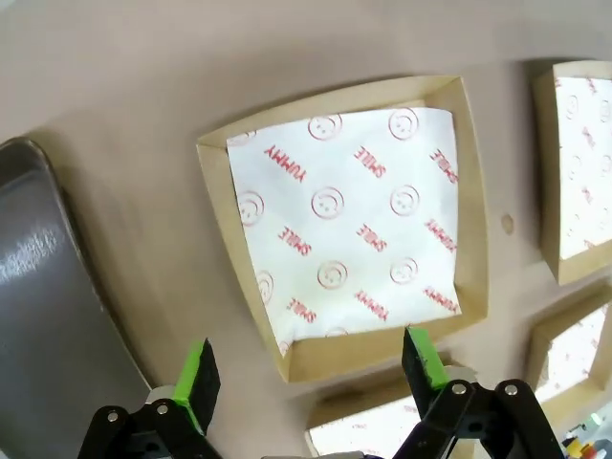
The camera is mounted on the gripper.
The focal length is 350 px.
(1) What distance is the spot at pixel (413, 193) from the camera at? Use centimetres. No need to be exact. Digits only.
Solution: 19
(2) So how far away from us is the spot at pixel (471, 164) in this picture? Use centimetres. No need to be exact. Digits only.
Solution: 18
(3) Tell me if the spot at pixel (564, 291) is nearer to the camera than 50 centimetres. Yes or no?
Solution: yes
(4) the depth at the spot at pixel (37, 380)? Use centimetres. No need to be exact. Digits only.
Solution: 21
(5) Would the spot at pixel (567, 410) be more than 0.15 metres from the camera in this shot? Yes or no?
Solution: yes
